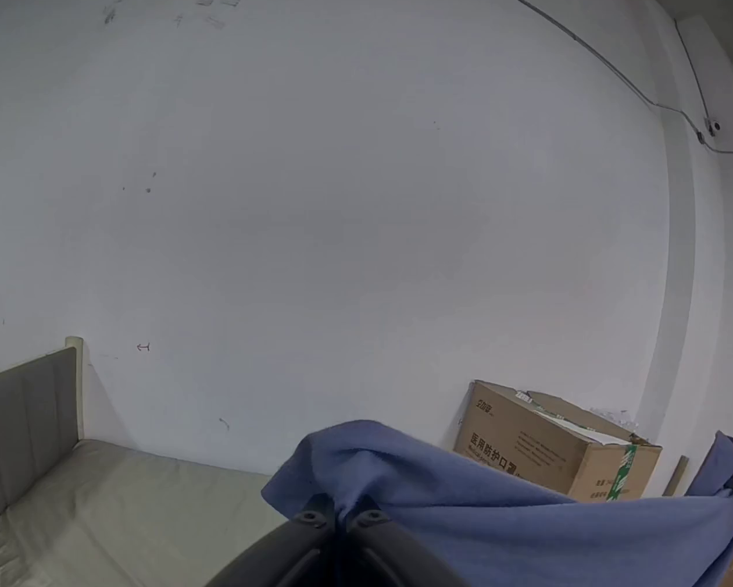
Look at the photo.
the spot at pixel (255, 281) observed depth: 106 cm
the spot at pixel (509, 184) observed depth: 129 cm
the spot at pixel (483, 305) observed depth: 127 cm
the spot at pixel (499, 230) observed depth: 128 cm
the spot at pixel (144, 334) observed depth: 97 cm
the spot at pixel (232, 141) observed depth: 104 cm
